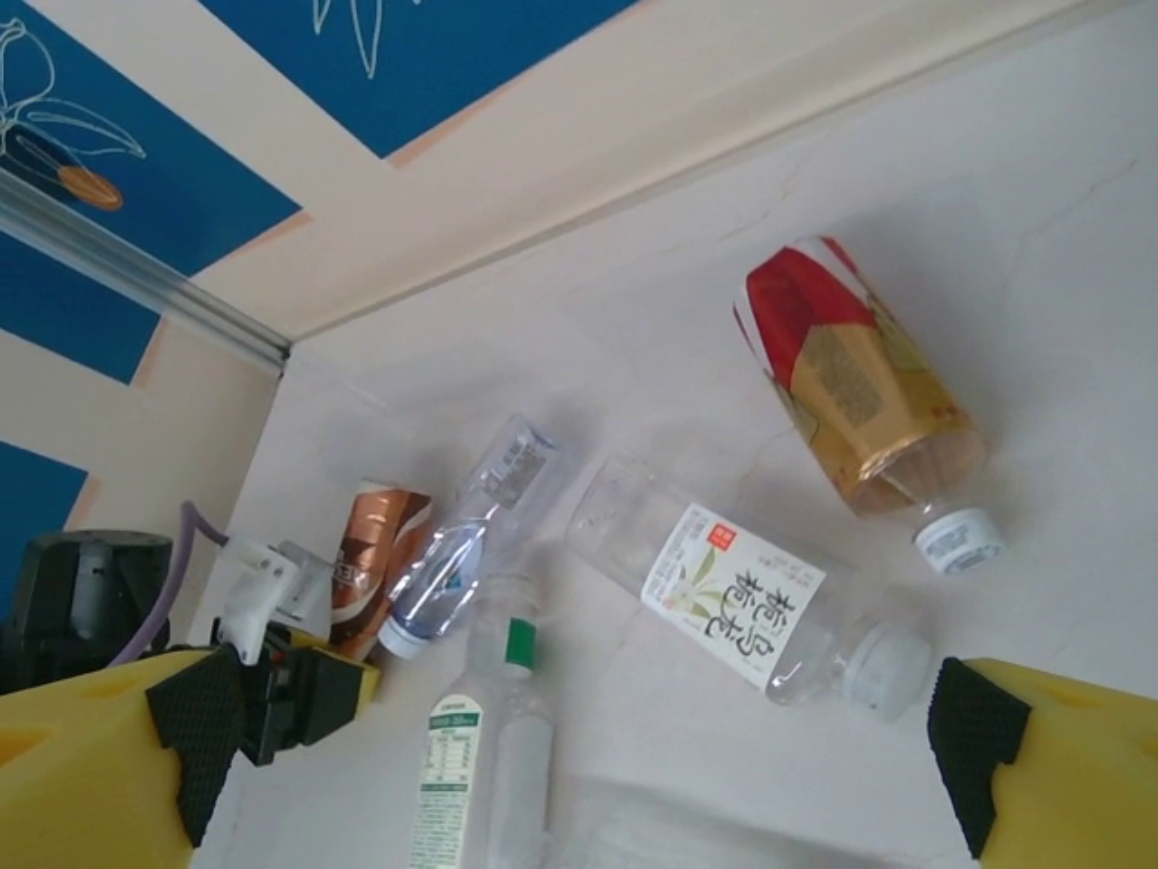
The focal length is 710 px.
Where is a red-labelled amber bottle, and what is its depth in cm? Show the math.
Pixel: (851, 390)
Opposite edges: (762, 266), (983, 559)
Size in pixels = sqrt((983 - 762)^2 + (559 - 266)^2) = 367 px
Actual size ≈ 17.8 cm
Depth = focal length * actual size / size in pixels = 710 * 17.8 / 367 = 34.4 cm
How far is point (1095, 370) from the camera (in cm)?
32.0
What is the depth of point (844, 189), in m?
0.46
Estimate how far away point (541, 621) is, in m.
0.46
